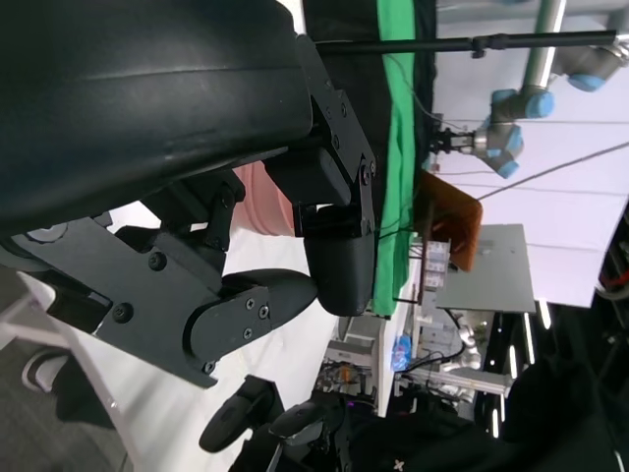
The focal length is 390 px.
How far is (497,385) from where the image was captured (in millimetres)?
2762

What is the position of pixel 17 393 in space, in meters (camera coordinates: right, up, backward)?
(-0.721, -0.376, -0.920)

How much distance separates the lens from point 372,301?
1184 millimetres

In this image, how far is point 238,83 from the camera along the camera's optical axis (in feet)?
0.24

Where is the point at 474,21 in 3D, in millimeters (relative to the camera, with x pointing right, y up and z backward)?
(617, 860, -1543)

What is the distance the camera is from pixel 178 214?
12.6cm

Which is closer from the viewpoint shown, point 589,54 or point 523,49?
point 589,54

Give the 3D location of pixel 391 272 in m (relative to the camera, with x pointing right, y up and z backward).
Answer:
(0.211, -0.108, -1.146)

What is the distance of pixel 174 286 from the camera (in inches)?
3.76

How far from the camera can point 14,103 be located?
50 mm

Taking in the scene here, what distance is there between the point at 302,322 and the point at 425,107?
0.89 metres

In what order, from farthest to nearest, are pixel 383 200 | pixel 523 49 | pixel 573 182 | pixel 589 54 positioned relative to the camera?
1. pixel 573 182
2. pixel 523 49
3. pixel 589 54
4. pixel 383 200

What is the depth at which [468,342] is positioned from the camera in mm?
2792

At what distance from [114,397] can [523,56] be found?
2.12m

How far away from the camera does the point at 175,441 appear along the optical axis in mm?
367

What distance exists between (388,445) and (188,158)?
77.3cm

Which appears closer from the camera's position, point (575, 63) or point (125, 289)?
point (125, 289)

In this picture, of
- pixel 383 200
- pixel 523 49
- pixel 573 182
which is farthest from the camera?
pixel 573 182

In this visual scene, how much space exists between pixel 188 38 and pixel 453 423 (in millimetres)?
825

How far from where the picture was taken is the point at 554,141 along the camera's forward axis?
77.44 inches

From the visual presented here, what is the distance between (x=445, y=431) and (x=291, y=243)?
0.46 metres

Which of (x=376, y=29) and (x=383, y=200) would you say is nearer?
(x=376, y=29)

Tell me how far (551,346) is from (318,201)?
19.407 ft
